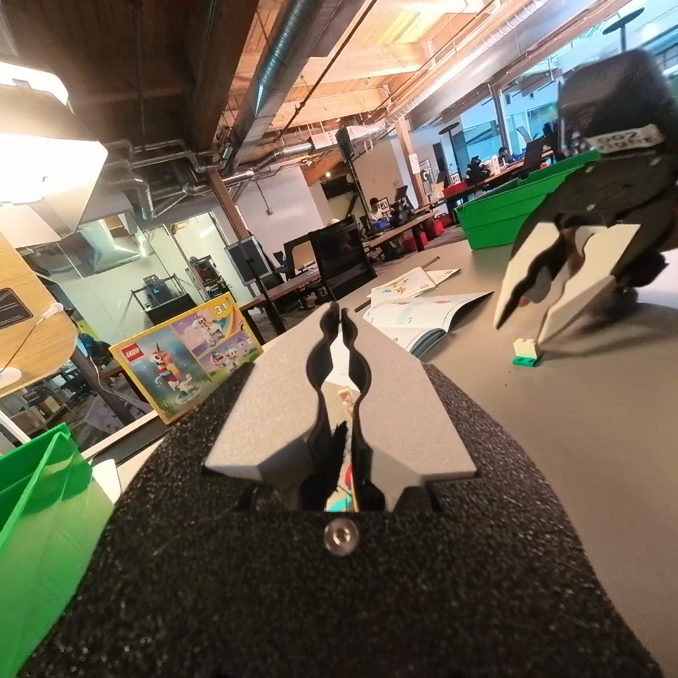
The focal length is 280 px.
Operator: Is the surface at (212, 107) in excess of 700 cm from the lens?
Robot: No.
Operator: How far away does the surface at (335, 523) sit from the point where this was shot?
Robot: 5.2 cm.
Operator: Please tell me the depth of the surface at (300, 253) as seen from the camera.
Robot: That's 280.3 cm.
